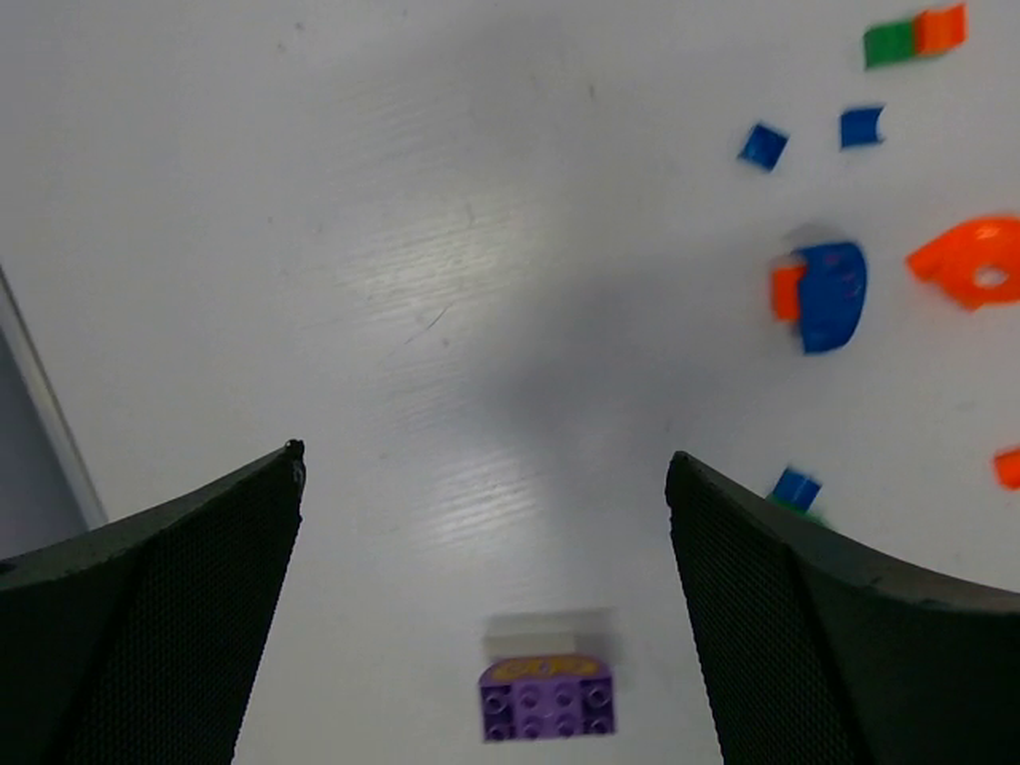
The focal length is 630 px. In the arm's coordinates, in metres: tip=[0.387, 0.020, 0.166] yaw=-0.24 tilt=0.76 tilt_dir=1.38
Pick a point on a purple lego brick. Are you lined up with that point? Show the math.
Purple lego brick: pixel (536, 697)
Where the gripper would land if lowered vertically: (512, 383)
Offset right in the picture ~ 0.015 m
Offset up in the picture ~ -0.141 m
Picture right, in the arm's axes = (cos(yaw), sin(yaw)) = (cos(-0.24), sin(-0.24)) = (0.971, -0.238)
Picture up, in the arm's axes = (-sin(yaw), cos(yaw)) = (0.238, 0.971)
Move = offset right * picture right + offset up * picture up = 0.015 * (0.971, -0.238) + (-0.141) * (0.238, 0.971) = (-0.019, -0.140) m
New position = tip + move = (0.387, 0.020) + (-0.019, -0.140) = (0.368, -0.120) m
Distance to move = sqrt((-0.019)**2 + (-0.140)**2) = 0.141 m
Lined up (within 0.02 m)? 0.141 >= 0.02, so no
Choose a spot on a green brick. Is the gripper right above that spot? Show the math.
Green brick: pixel (886, 40)
Where the gripper would land if lowered vertically: (512, 383)
Offset right in the picture ~ 0.161 m
Offset up in the picture ~ 0.155 m
Picture right, in the arm's axes = (cos(yaw), sin(yaw)) = (cos(-0.24), sin(-0.24)) = (0.971, -0.238)
Picture up, in the arm's axes = (-sin(yaw), cos(yaw)) = (0.238, 0.971)
Move = offset right * picture right + offset up * picture up = 0.161 * (0.971, -0.238) + 0.155 * (0.238, 0.971) = (0.193, 0.112) m
New position = tip + move = (0.387, 0.020) + (0.193, 0.112) = (0.580, 0.132) m
Distance to move = sqrt(0.193**2 + 0.112**2) = 0.223 m
Lined up (within 0.02 m)? 0.223 >= 0.02, so no
